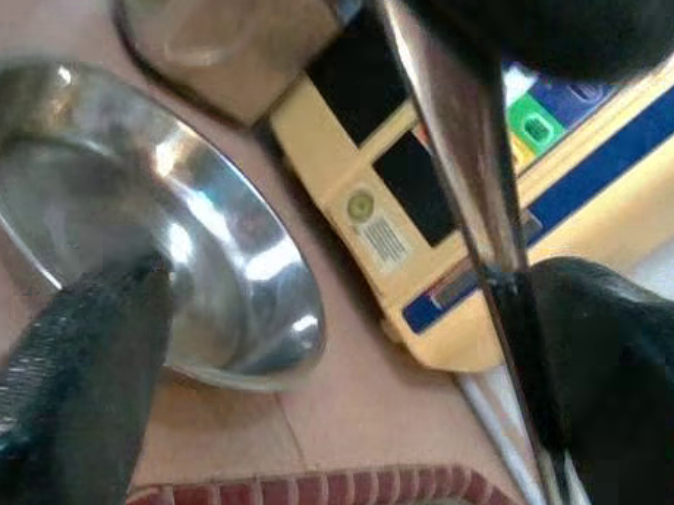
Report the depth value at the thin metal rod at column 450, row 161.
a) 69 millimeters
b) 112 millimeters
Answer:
a
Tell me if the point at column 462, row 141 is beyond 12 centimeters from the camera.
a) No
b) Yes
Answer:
a
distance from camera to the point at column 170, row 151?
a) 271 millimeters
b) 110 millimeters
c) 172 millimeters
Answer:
a
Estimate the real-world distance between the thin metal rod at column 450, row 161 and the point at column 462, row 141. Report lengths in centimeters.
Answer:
0.3 centimeters.
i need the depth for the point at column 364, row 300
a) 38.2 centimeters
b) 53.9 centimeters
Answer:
a
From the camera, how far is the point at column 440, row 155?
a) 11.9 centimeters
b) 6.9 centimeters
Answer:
b
